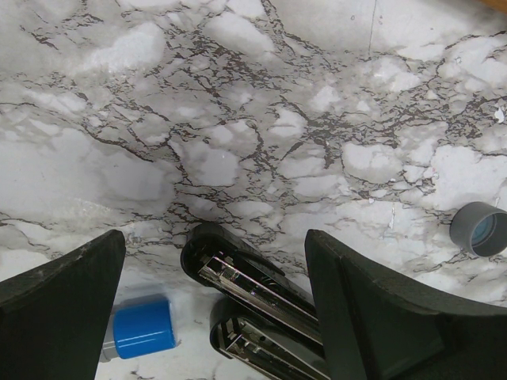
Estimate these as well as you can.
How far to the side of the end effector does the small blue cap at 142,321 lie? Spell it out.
left by forty-three millimetres
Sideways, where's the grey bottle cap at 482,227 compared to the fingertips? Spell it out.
right by one hundred seventy-three millimetres
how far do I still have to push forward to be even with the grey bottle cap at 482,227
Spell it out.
forty-four millimetres
